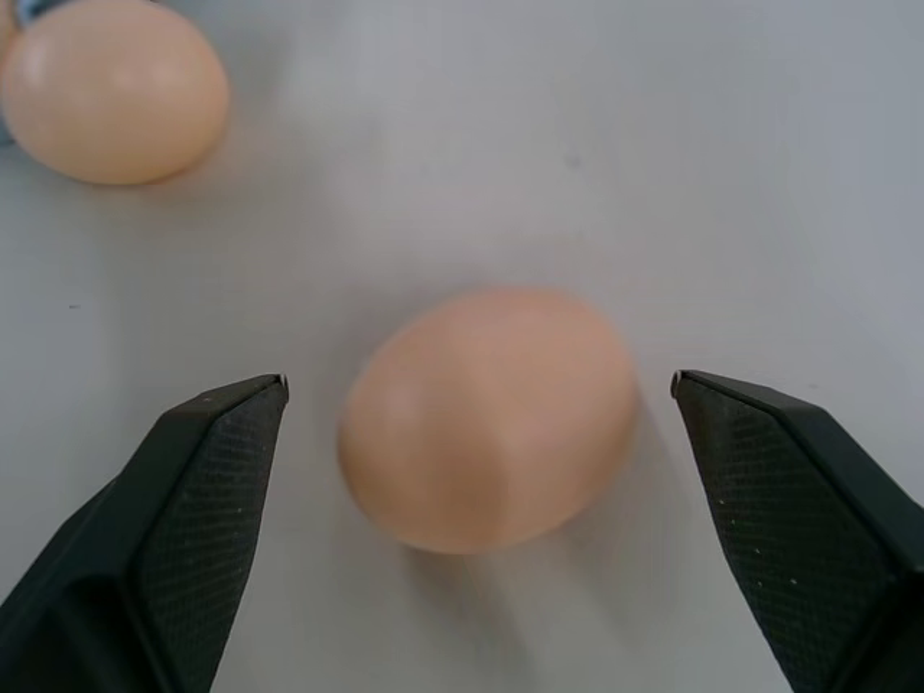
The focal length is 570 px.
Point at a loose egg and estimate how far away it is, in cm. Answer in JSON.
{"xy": [488, 420], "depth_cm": 9.1}
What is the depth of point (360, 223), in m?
0.151
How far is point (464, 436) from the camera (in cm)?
9.1
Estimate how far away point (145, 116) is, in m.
0.133
